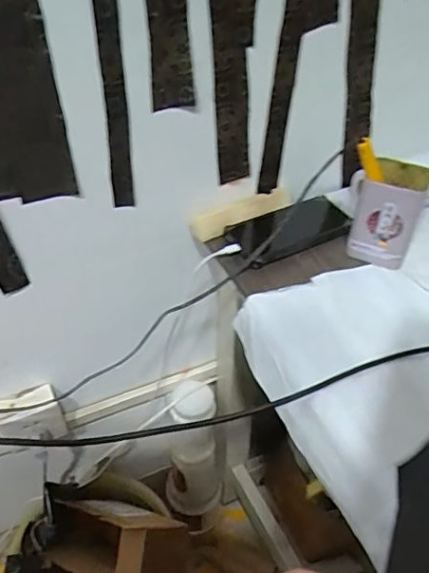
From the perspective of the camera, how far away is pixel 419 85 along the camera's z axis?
0.71 m

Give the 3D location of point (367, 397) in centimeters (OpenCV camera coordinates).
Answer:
(15.6, 11.3, 53.8)

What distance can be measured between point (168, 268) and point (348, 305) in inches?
9.54

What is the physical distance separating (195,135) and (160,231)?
0.13 metres

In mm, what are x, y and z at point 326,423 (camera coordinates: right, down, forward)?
(111, 136, 529)

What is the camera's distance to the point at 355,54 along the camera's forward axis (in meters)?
0.65

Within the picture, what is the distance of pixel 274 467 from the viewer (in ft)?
3.69

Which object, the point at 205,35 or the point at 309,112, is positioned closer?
the point at 205,35

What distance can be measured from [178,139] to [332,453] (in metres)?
0.39

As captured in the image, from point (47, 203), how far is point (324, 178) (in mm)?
386

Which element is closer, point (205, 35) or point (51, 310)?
point (205, 35)

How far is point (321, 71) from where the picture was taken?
646 millimetres

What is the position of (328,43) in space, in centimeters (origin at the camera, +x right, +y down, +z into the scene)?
(13.3, -28.2, 62.4)

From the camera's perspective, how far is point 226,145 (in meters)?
0.67

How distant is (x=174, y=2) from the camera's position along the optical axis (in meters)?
0.52

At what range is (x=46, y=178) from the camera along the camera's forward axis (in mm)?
584

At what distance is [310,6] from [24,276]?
0.45 m

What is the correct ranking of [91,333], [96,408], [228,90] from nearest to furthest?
[228,90]
[91,333]
[96,408]

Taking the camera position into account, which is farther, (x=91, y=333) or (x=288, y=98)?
(x=91, y=333)

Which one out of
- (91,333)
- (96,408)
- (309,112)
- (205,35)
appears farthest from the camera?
(96,408)

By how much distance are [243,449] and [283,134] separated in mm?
623

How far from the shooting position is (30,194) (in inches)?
23.16

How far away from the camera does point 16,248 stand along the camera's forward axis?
0.62m
